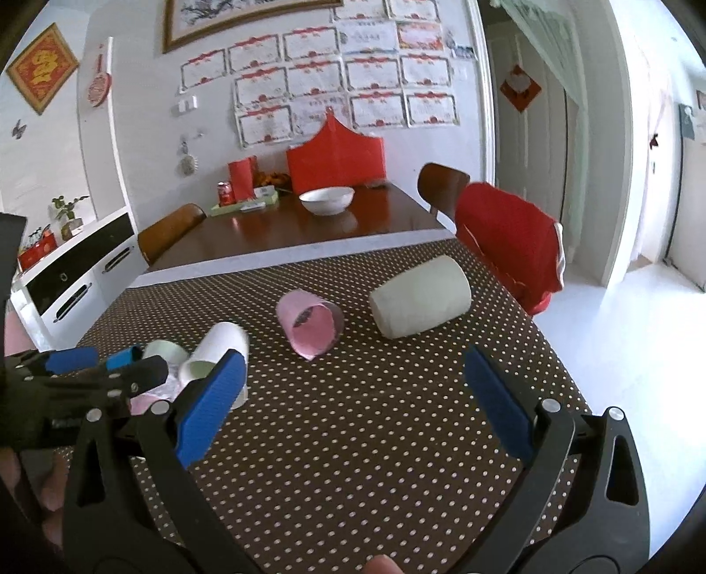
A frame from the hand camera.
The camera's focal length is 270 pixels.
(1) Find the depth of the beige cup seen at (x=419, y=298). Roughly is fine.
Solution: 11 inches
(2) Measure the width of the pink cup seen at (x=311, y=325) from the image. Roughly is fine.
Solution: 3 inches
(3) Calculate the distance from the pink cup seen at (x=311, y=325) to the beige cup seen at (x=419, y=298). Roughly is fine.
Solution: 5 inches
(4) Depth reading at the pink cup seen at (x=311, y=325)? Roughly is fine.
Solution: 12 inches
